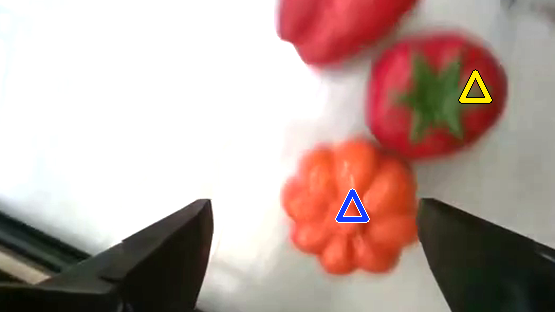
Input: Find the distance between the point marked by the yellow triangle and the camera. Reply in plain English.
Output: The point marked by the yellow triangle sits 0.157 m from the camera.
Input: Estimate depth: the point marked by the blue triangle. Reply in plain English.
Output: The camera's distance to the point marked by the blue triangle comes out to 0.180 m.
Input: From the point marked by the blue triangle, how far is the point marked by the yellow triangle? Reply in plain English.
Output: In the real scene, the point marked by the blue triangle and the point marked by the yellow triangle are separated by 0.082 m, point to point.
